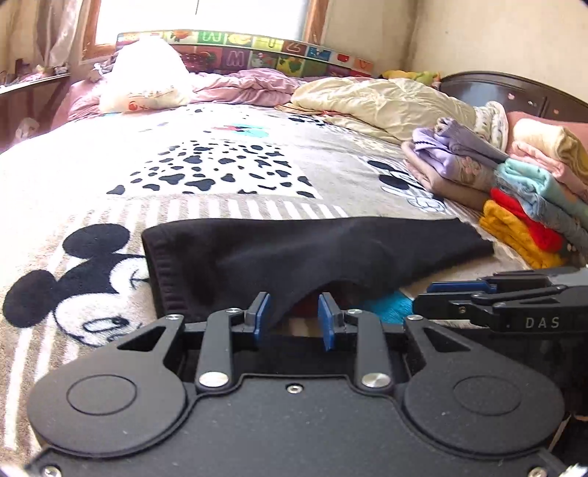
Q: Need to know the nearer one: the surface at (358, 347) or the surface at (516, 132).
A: The surface at (358, 347)
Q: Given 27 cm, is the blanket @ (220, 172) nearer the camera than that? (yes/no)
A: No
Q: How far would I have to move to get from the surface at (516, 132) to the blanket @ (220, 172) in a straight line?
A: 56.2 cm
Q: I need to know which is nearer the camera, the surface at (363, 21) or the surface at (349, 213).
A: The surface at (349, 213)
